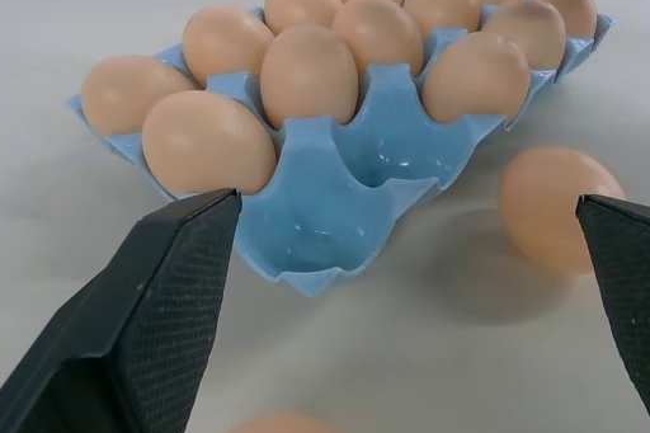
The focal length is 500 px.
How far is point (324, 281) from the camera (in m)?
0.124
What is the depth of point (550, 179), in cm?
15.6
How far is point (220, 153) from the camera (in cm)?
15.6
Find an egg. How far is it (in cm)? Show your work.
Location: (543, 182)
Edge pixels: (530, 259), (578, 151)
Size in pixels = √((578 - 530)² + (259 - 151)²) = 118 px
Actual size ≈ 3.9 cm
Depth = focal length · actual size / size in pixels = 500 · 3.9 / 118 = 16.5 cm
